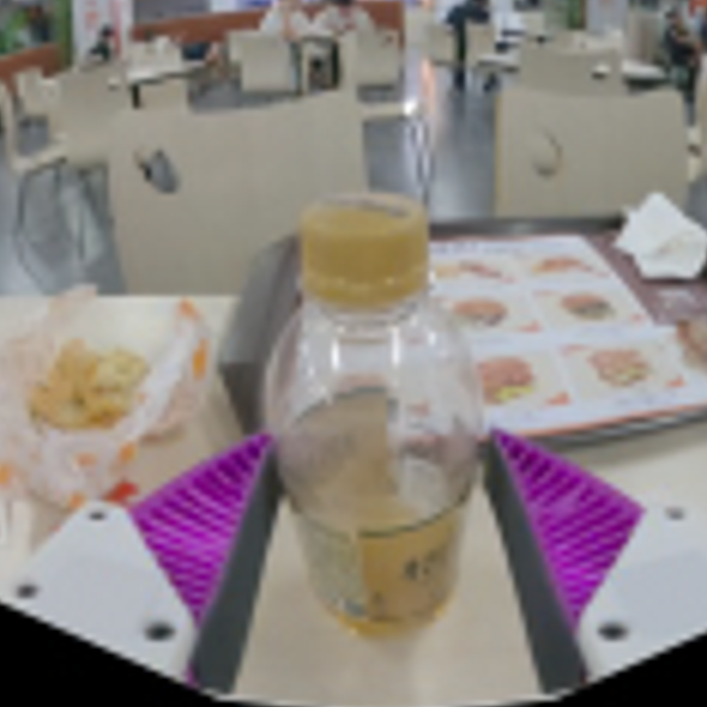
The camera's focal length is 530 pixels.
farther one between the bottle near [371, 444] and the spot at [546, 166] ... The spot at [546, 166].
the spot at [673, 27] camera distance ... 4941mm.
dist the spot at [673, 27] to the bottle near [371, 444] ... 7578mm.
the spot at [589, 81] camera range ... 1367mm.
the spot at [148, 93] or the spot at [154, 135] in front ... The spot at [154, 135].
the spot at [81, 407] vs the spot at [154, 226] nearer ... The spot at [81, 407].
